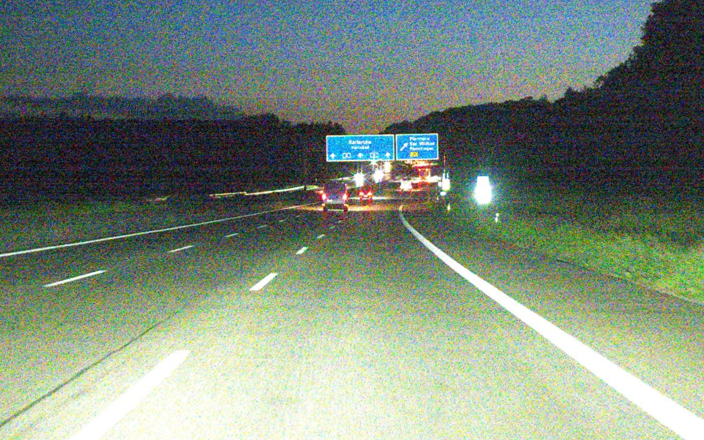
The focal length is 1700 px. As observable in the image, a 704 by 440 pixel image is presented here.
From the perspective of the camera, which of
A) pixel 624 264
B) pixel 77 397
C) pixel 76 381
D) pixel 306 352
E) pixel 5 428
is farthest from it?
pixel 624 264

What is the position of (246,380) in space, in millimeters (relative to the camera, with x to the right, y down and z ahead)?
(-909, 1369, 14580)

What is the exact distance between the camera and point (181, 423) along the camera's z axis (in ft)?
38.4

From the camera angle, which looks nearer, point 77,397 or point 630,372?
point 77,397

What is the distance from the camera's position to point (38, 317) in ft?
72.3

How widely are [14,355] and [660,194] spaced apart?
1999 inches

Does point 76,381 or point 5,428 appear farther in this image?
point 76,381

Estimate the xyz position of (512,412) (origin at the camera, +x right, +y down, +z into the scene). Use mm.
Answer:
(1192, 1417, 12588)

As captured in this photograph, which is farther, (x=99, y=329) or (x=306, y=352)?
(x=99, y=329)

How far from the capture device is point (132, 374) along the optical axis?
1487cm

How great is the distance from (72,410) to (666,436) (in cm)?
428

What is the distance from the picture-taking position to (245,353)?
17.0 meters

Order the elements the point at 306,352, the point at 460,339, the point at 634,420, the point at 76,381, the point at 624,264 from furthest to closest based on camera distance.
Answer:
the point at 624,264
the point at 460,339
the point at 306,352
the point at 76,381
the point at 634,420

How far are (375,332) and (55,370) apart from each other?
18.0 ft

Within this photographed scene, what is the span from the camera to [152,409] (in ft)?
41.1

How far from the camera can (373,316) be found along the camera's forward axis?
2291 centimetres

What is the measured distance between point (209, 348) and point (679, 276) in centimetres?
1452

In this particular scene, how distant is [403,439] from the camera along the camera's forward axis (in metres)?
11.1

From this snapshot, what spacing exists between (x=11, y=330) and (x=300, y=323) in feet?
12.4

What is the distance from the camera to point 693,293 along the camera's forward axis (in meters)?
28.2

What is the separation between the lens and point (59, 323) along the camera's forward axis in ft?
68.8

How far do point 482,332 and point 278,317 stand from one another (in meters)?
3.43

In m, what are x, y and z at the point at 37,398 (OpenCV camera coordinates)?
(-2.42, 1.36, 13.10)
